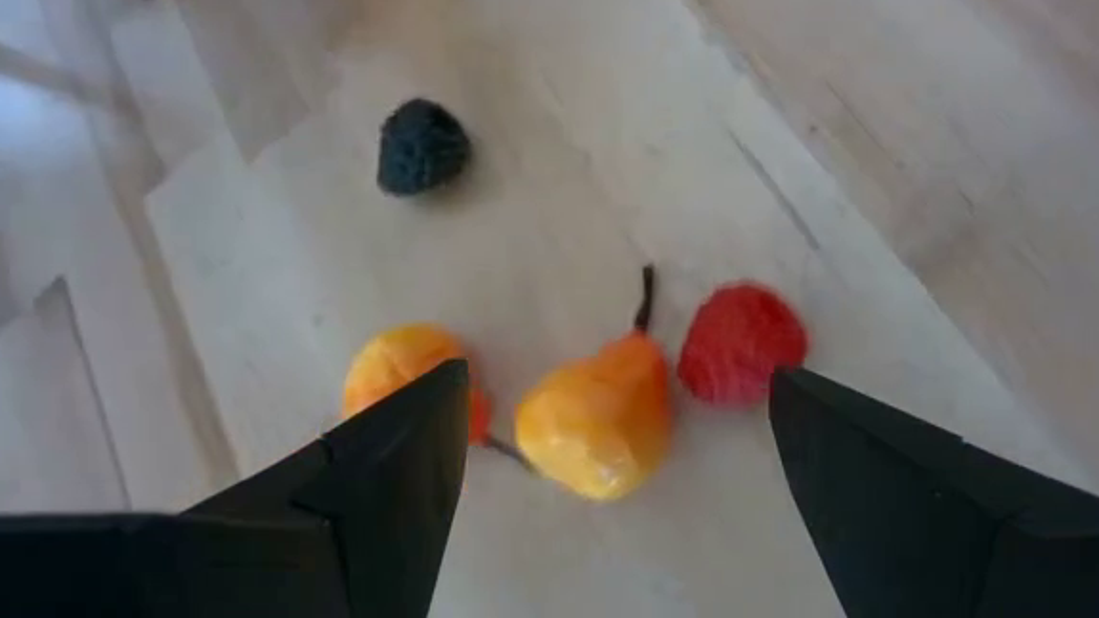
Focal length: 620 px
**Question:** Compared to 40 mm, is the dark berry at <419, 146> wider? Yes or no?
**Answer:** no

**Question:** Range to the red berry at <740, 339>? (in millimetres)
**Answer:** 119

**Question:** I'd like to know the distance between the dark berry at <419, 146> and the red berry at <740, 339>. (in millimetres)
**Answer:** 90

